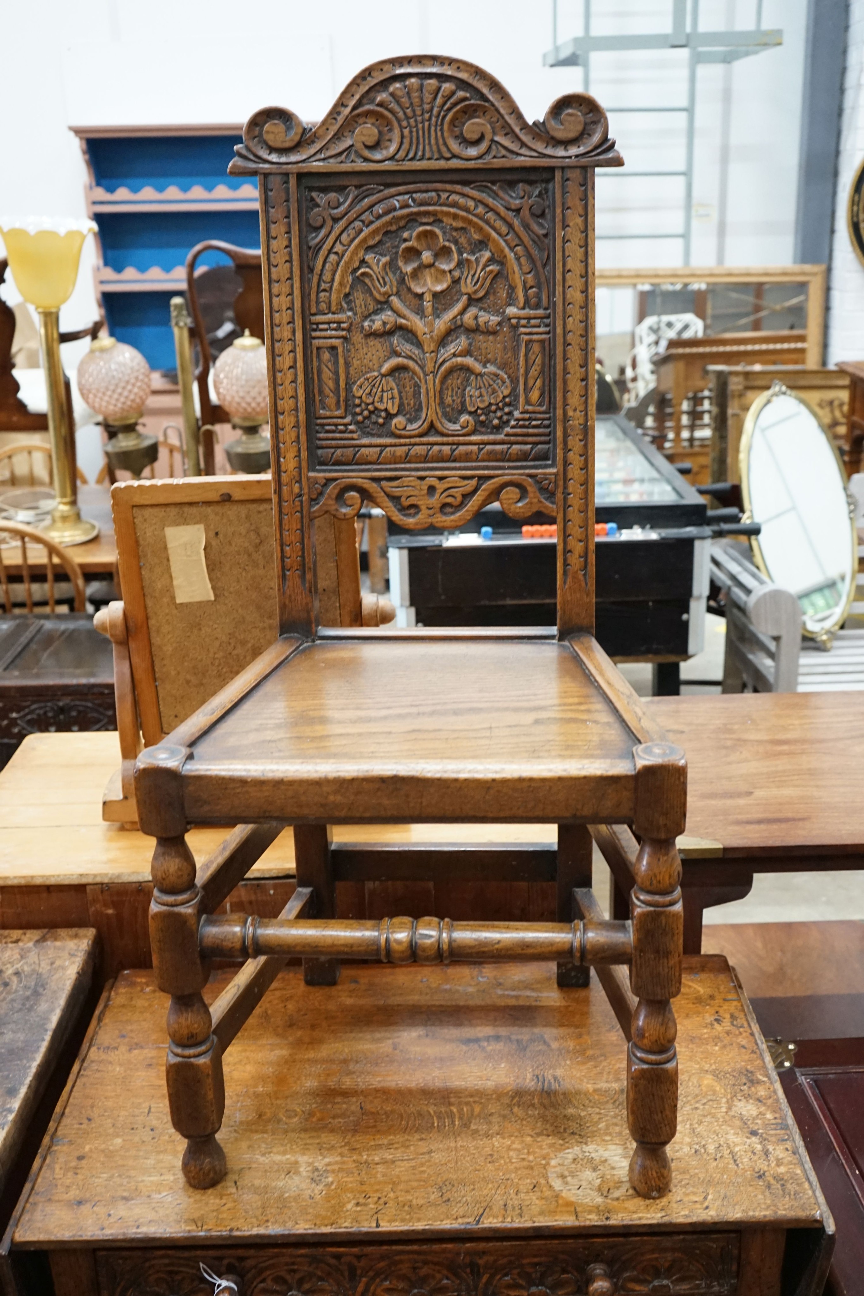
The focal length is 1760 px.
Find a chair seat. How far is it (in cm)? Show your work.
Position in the image: (416, 732)
Opposite edges: (167, 740), (653, 736)
Span in the image = √((653 − 167)² + (740 − 736)²) = 486 px
Real span ≈ 41.7 cm
Depth = focal length × real span ÷ span in the image = 1760 × 41.7 ÷ 486 = 151.0 cm
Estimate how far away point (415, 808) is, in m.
1.445
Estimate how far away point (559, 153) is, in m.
1.722
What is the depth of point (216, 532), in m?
1.895
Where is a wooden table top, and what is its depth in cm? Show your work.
Position in the image: (421, 1117)
Opposite edges: (59, 1130), (784, 1104)
Span in the image = √((784 − 59)² + (1130 − 1104)²) = 725 px
Real span ≈ 66.6 cm
Depth = focal length × real span ÷ span in the image = 1760 × 66.6 ÷ 725 = 161.7 cm
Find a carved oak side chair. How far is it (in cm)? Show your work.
Position in the image: (422, 445)
Opposite edges: (213, 1183), (438, 64)
Span in the image = √((438 − 213)² + (1183 − 64)²) = 1141 px
Real span ≈ 112.5 cm
Depth = focal length × real span ÷ span in the image = 1760 × 112.5 ÷ 1141 = 173.5 cm
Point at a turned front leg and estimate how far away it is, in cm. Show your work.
Position in the image: (654, 964)
Opposite edges: (650, 1194), (662, 743)
Span in the image = √((662 − 650)² + (1194 − 743)²) = 451 px
Real span ≈ 37.5 cm
Depth = focal length × real span ÷ span in the image = 1760 × 37.5 ÷ 451 = 146.3 cm
